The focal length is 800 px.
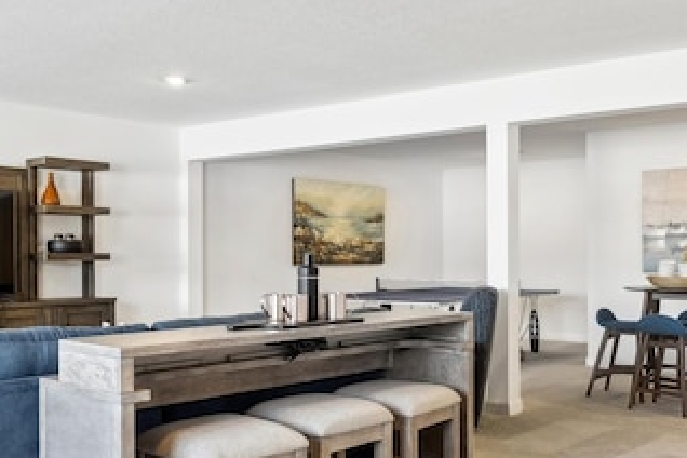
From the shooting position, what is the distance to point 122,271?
7.25m

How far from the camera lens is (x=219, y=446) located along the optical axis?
2312mm

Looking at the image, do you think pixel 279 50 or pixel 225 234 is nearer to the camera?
pixel 279 50

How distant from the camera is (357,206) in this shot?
32.5 ft

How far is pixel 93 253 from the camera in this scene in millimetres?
6706

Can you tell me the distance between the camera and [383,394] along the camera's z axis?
3.09m

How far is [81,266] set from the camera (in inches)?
271

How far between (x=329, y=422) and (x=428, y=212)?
8.46 m

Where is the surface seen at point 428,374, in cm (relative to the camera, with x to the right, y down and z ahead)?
(37, 64, 354)

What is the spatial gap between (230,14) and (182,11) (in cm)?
24

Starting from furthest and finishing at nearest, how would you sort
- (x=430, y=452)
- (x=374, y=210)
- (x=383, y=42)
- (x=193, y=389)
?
(x=374, y=210) > (x=383, y=42) > (x=430, y=452) > (x=193, y=389)

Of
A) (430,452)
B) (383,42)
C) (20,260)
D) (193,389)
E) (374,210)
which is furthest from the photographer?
(374,210)

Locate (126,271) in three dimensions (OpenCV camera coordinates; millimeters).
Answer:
(-1995, 389, 7282)

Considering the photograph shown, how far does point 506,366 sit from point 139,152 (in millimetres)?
3896

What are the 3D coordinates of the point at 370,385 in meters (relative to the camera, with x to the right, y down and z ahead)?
(0.11, 0.63, 3.24)

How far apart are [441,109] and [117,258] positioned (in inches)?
127

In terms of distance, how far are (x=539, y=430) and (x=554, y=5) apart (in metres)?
2.55

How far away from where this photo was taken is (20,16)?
4.13 m

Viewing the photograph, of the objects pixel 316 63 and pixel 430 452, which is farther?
pixel 316 63

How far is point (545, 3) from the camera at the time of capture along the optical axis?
4033 millimetres

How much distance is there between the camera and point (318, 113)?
680 cm

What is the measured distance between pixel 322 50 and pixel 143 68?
4.15 ft
